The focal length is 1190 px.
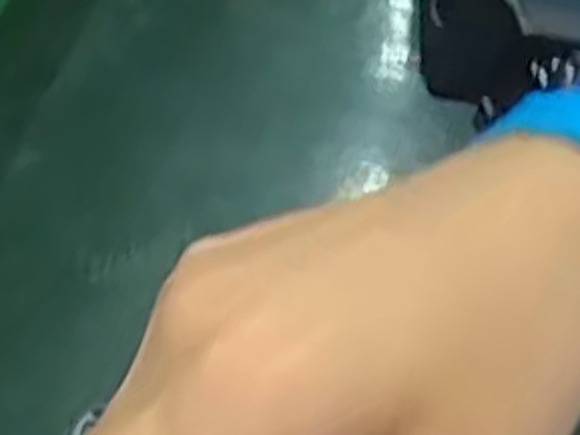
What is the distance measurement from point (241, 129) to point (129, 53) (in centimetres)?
7.1

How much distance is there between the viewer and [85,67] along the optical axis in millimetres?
520

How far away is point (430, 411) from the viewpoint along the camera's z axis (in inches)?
8.83

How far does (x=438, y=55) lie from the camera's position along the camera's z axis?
12.19 inches

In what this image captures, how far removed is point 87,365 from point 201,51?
19.7 cm

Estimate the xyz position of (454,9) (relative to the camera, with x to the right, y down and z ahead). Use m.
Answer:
(0.042, -0.054, 0.304)

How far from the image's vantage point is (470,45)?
0.304 m

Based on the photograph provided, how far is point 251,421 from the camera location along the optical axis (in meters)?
0.216

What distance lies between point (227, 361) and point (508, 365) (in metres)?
0.055

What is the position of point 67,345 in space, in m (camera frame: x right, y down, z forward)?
(-0.075, 0.043, 0.400)

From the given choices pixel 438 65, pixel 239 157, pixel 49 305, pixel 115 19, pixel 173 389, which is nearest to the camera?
pixel 173 389

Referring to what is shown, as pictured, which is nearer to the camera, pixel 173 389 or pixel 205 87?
pixel 173 389

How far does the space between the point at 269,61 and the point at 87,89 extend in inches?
3.42

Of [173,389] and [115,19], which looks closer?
[173,389]

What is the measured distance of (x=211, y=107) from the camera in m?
0.513

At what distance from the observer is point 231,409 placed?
216 millimetres

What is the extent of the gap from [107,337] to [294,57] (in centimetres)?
19.8

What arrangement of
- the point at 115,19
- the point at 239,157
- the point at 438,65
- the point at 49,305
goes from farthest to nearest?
1. the point at 115,19
2. the point at 239,157
3. the point at 49,305
4. the point at 438,65

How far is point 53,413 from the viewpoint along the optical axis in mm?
379

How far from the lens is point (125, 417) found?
22.3cm

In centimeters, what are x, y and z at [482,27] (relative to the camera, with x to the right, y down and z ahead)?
(4.9, -4.9, 30.2)

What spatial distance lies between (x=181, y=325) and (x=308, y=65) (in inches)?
12.80

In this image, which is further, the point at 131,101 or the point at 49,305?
the point at 131,101
